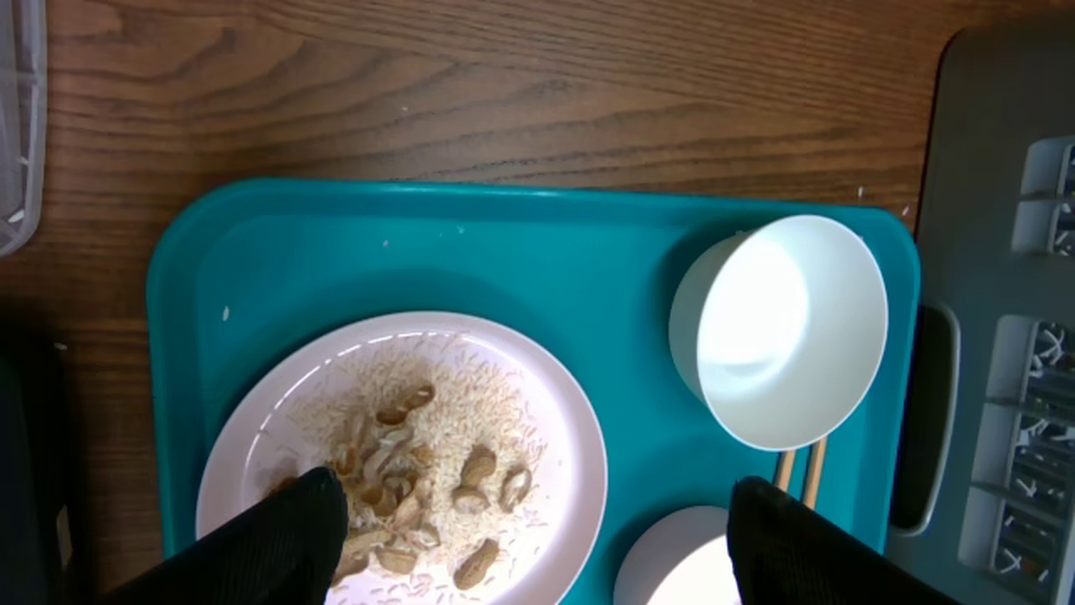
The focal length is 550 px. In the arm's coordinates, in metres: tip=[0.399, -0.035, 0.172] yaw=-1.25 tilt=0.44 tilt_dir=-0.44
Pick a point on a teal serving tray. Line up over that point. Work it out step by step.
Teal serving tray: at (311, 254)
Spot straight below the gripper: (427, 331)
Offset right in the picture ≈ -0.049 m
Offset up in the picture ≈ 0.034 m
Picture right, in the arm's axes = (cos(yaw), sin(yaw)) = (cos(-1.25), sin(-1.25)) = (0.315, -0.949)
Picture up, in the arm's axes = (-sin(yaw), cos(yaw)) = (0.949, 0.315)
Move = offset right × picture right + offset up × picture up = -0.049 × (0.315, -0.949) + 0.034 × (0.949, 0.315) = (0.017, 0.057) m
Target = tip + move = (0.399, -0.035) + (0.017, 0.057) = (0.416, 0.022) m
Length of the move = √(0.017² + 0.057²) = 0.059 m
Lined up before the move (within 0.02 m)? 0.059 ≥ 0.02, so no
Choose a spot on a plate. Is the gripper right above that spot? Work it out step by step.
Plate: at (472, 355)
Spot straight below the gripper: (427, 331)
Offset right in the picture ≈ 0.021 m
Offset up in the picture ≈ -0.013 m
Picture right, in the arm's axes = (cos(yaw), sin(yaw)) = (cos(-1.25), sin(-1.25)) = (0.315, -0.949)
Picture up, in the arm's axes = (-sin(yaw), cos(yaw)) = (0.949, 0.315)
Move = offset right × picture right + offset up × picture up = 0.021 × (0.315, -0.949) + (-0.013) × (0.949, 0.315) = (-0.006, -0.024) m
Target = tip + move = (0.399, -0.035) + (-0.006, -0.024) = (0.393, -0.059) m
Length of the move = √((-0.006)² + (-0.024)²) = 0.025 m
Lined up (within 0.02 m)? 0.025 ≥ 0.02, so no
